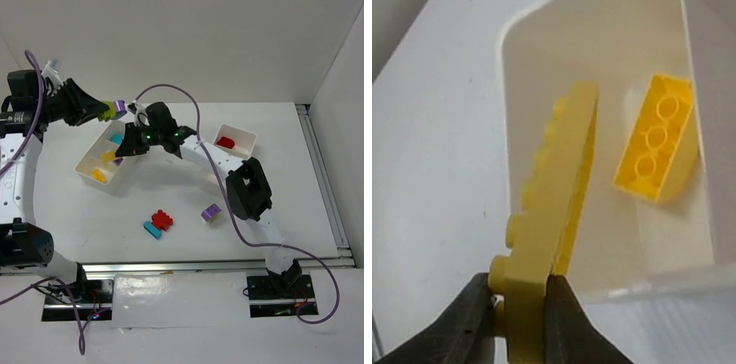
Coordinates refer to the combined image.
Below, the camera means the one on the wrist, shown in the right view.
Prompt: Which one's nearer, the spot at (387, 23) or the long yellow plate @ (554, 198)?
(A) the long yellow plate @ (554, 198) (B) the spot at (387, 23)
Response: (A)

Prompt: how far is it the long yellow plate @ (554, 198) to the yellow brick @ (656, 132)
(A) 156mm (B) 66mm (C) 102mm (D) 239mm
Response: (A)

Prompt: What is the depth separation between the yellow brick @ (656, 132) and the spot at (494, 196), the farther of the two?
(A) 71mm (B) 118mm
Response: (B)

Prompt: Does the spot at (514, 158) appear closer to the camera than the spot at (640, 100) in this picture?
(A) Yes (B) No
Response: (A)

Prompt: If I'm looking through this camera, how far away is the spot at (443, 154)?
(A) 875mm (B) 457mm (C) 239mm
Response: (B)

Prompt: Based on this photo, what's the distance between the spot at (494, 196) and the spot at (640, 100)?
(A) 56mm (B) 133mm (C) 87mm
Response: (B)

